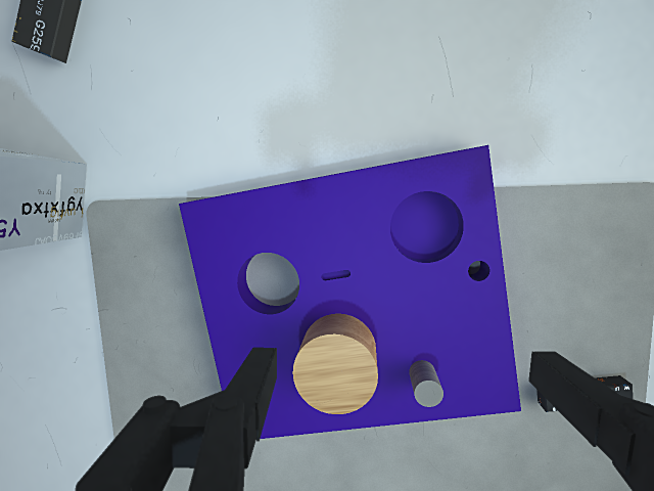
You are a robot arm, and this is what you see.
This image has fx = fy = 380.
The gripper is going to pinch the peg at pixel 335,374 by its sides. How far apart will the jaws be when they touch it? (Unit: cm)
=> ~5.0 centimetres.
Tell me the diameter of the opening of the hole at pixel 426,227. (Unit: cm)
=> ~4.6 centimetres.
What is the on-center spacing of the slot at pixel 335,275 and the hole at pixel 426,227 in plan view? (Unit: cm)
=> ~6.7 centimetres.
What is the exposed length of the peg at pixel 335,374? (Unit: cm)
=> ~3.7 centimetres.
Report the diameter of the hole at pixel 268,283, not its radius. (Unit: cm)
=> ~4.3 centimetres.
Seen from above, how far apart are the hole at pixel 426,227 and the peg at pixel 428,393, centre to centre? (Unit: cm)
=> ~9.8 centimetres.
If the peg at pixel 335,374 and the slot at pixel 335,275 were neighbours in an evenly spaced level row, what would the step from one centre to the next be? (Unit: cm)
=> ~5.2 centimetres.
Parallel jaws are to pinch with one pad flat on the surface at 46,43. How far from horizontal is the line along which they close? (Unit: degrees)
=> ~90°.
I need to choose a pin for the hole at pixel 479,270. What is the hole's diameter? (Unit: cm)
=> ~1.4 centimetres.
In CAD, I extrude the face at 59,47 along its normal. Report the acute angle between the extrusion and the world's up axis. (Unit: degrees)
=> ~89°.
